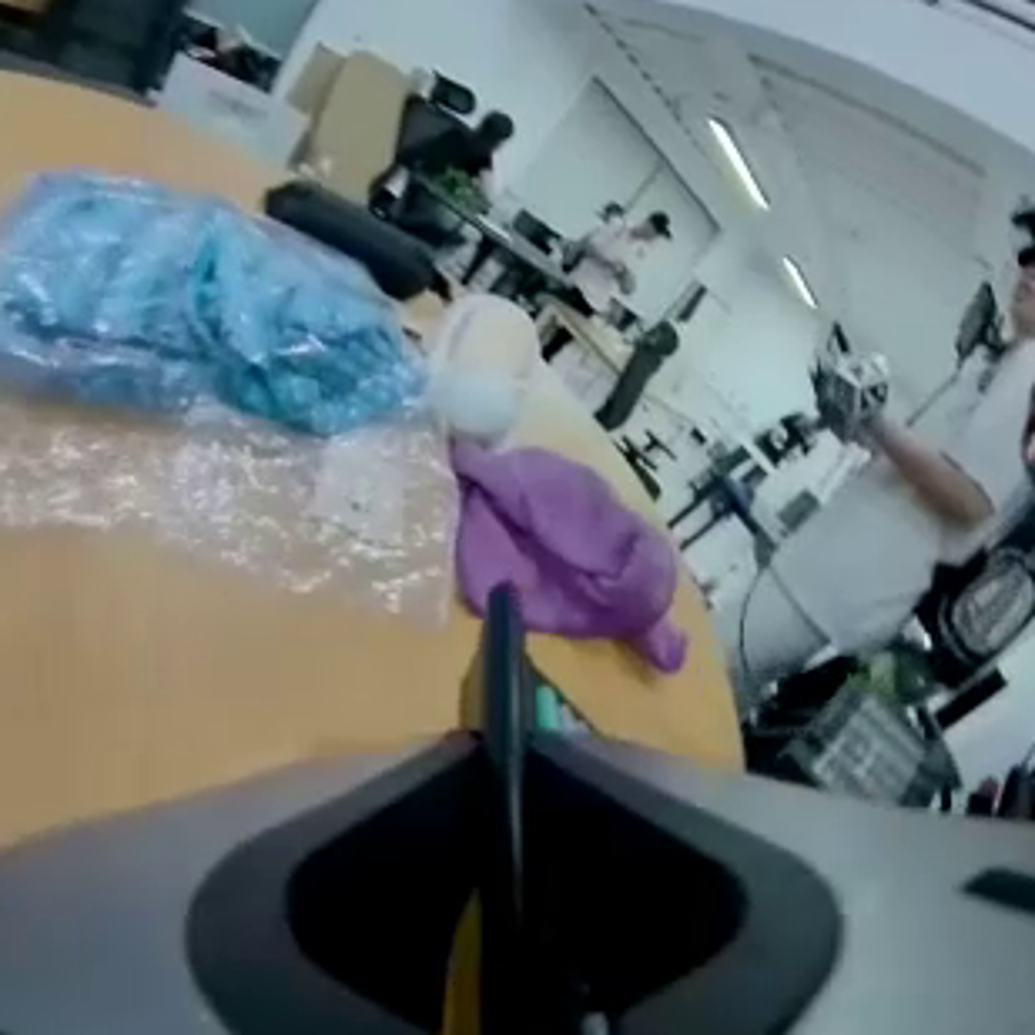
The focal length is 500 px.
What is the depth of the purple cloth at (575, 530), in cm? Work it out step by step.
Real size ≈ 9.7 cm
Edges: (543, 632), (594, 472)
Apparent size = √((594 − 543)² + (632 − 472)²) = 168 px
Depth = focal length × real size / apparent size = 500 × 9.7 / 168 = 28.9 cm
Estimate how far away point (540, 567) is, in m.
0.273
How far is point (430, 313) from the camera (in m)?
0.458
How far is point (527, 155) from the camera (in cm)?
405.5
